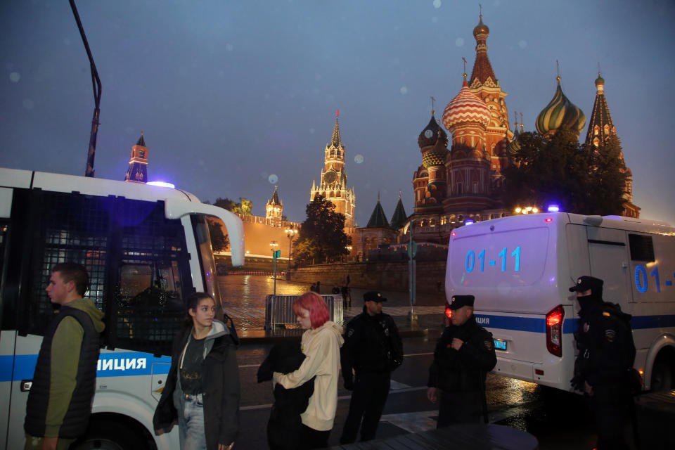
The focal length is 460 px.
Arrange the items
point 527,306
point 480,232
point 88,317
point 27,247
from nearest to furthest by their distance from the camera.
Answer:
point 88,317 → point 27,247 → point 527,306 → point 480,232

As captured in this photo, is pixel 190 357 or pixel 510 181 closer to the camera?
pixel 190 357

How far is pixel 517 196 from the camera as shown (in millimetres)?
30688

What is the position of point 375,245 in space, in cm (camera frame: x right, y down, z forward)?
(585, 311, 7106)

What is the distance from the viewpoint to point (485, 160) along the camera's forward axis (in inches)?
1953

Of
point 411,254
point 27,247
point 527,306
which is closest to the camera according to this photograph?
point 27,247

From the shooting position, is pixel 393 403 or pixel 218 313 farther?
pixel 393 403

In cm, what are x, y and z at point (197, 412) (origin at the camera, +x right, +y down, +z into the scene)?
(-95, 128, 312)

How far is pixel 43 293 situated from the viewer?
3488 millimetres

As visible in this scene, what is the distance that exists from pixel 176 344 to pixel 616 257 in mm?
5848

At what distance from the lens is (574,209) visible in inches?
1111

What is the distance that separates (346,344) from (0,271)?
9.66ft

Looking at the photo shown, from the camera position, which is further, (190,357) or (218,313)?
(218,313)

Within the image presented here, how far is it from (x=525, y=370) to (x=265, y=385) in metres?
4.13

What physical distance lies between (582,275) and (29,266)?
5959 millimetres

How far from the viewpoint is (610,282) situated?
6137 mm

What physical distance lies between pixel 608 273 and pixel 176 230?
18.1 feet

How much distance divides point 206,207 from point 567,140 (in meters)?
30.9

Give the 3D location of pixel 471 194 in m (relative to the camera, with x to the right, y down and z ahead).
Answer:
(14.19, -3.24, 48.44)

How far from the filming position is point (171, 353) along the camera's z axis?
346 centimetres

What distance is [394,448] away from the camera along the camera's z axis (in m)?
2.75

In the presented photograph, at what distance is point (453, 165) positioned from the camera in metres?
50.2

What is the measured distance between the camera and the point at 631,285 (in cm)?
643
